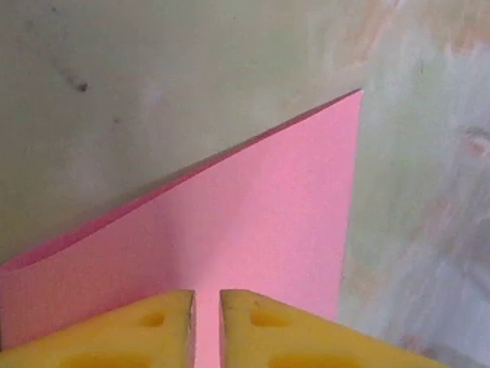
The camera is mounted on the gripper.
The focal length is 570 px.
Counting only the direction the gripper points, the pink paper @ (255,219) is ahead of the jaw tips by 2.0 cm.
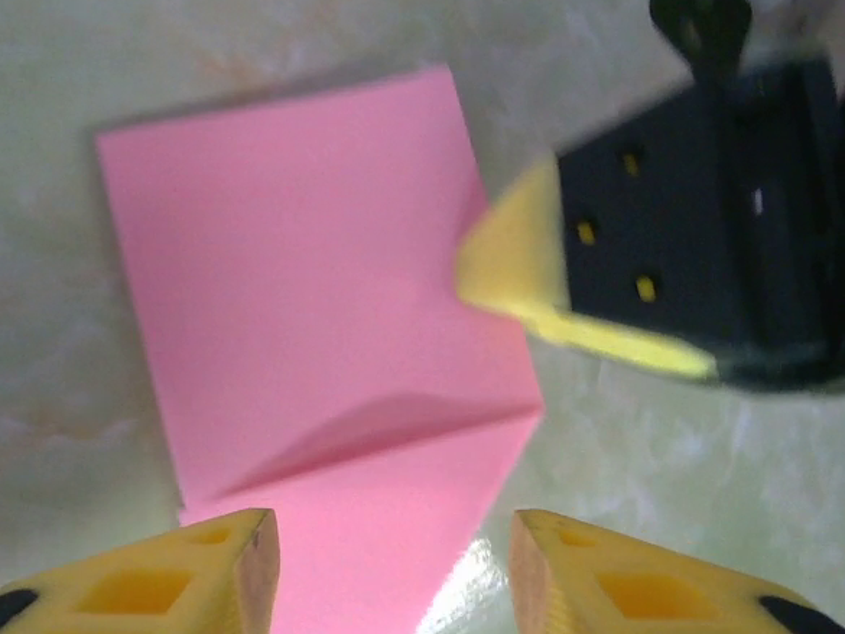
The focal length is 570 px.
Counting only the direction the gripper points, the pink paper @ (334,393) is ahead of the jaw tips by 6.1 cm.
